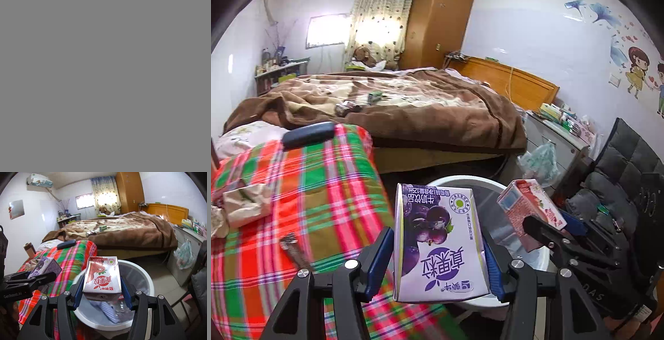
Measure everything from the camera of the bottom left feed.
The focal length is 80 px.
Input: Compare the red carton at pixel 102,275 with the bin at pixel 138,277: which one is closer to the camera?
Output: That would be the red carton.
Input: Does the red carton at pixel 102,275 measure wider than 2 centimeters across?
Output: Yes
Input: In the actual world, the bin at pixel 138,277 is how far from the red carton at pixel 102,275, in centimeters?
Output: ~18.6 centimeters
